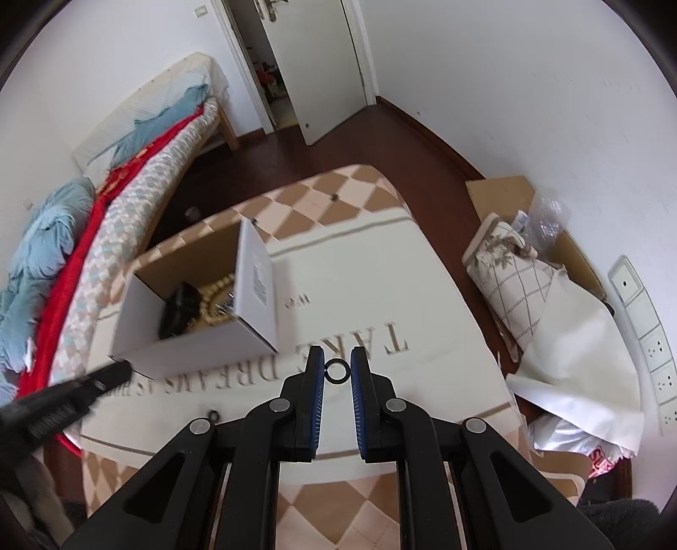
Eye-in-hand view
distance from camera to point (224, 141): 180.1 cm
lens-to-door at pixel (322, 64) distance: 122.2 cm
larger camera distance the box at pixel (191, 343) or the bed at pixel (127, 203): the bed
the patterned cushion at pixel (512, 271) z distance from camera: 47.9 cm
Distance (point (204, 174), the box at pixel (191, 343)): 199.7 cm
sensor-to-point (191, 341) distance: 19.2 cm
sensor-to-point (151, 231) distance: 70.0 cm
